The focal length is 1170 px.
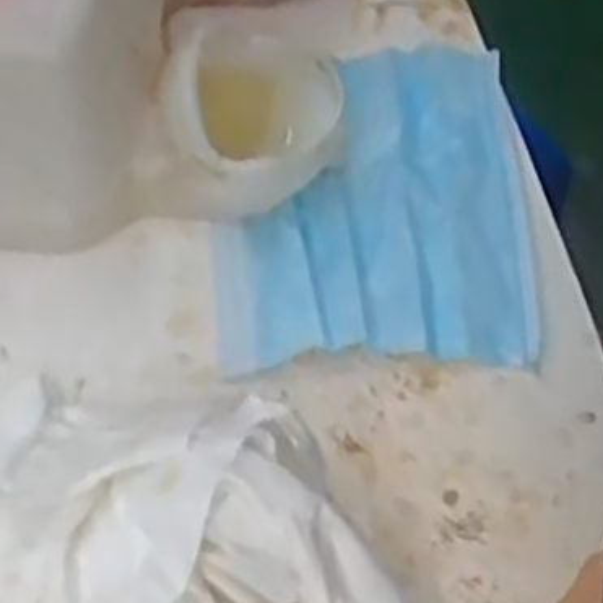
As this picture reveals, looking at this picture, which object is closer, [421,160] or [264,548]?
[264,548]

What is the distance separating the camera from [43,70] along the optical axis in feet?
1.193

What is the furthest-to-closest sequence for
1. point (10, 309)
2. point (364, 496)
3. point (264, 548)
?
point (10, 309)
point (364, 496)
point (264, 548)

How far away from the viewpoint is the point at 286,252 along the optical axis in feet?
1.434

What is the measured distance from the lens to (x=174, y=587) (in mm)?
330

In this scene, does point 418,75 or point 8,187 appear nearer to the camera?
point 8,187

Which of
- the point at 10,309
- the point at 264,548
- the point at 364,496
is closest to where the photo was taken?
the point at 264,548

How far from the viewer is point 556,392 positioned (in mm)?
417

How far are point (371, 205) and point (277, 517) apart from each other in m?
0.153

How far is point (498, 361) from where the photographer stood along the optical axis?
42.1cm

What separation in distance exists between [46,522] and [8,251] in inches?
4.96

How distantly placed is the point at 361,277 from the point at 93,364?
10.1 cm

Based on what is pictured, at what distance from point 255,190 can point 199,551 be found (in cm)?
14.5

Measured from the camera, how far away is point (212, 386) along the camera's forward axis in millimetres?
416

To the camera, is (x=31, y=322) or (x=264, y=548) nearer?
(x=264, y=548)

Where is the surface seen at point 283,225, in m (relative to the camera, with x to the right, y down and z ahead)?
(-0.007, -0.029, 0.442)

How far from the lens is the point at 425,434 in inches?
16.04

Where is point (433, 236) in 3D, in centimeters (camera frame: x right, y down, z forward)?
(4.9, -2.4, 43.7)

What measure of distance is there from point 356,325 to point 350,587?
0.101m

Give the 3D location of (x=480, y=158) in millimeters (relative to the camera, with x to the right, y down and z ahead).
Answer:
(73, -58, 467)

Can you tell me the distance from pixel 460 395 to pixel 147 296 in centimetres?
12.0

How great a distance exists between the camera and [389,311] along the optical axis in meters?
0.421

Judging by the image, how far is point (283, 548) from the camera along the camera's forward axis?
337 millimetres
